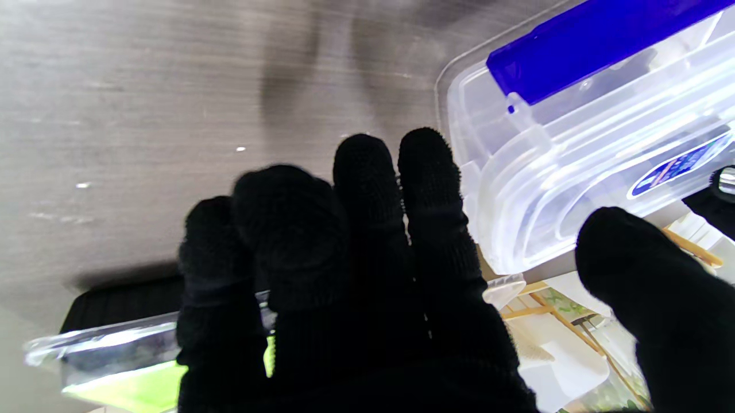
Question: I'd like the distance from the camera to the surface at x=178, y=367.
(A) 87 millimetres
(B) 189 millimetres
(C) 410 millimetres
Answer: (B)

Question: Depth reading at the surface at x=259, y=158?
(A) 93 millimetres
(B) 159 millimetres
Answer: (B)

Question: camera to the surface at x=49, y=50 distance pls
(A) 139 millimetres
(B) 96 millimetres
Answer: (B)

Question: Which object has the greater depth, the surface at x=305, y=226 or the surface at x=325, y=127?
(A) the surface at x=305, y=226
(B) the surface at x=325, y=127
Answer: (B)

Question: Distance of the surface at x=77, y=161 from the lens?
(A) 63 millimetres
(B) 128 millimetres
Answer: (B)

